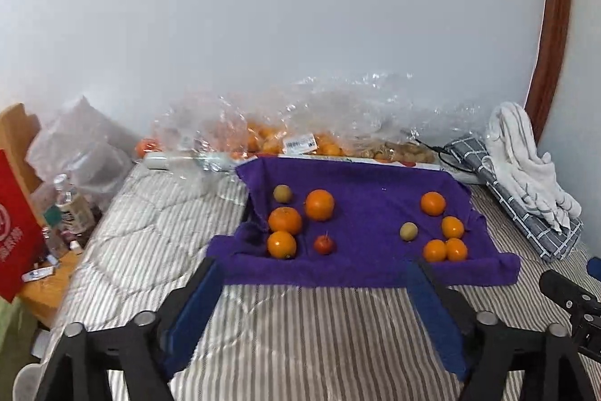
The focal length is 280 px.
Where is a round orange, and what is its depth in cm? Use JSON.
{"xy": [284, 219], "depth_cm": 33.3}
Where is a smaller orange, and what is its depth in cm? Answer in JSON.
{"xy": [433, 252], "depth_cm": 31.3}
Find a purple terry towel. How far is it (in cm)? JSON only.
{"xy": [376, 197], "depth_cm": 42.9}
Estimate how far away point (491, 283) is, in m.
0.30
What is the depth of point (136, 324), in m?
0.07
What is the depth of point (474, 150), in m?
0.49
